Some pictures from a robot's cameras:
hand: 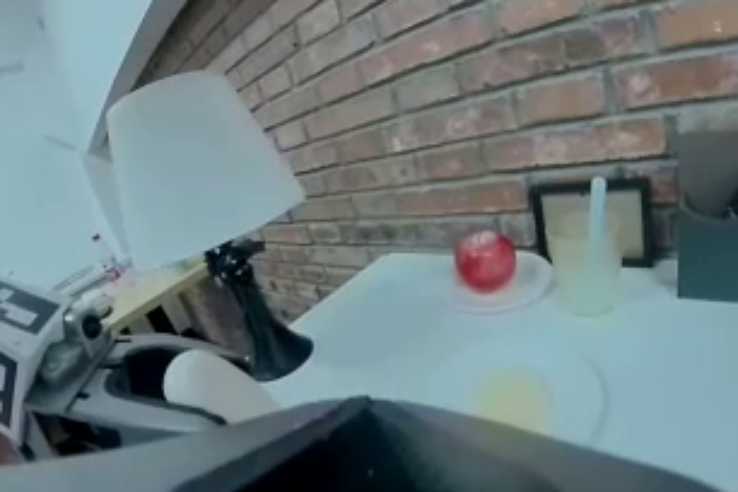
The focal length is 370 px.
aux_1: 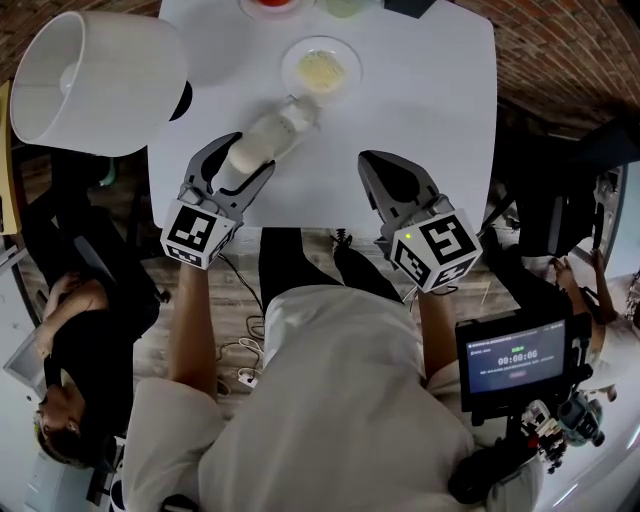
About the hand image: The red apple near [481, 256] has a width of 71 millimeters.
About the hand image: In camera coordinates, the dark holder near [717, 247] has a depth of 279 millimeters.
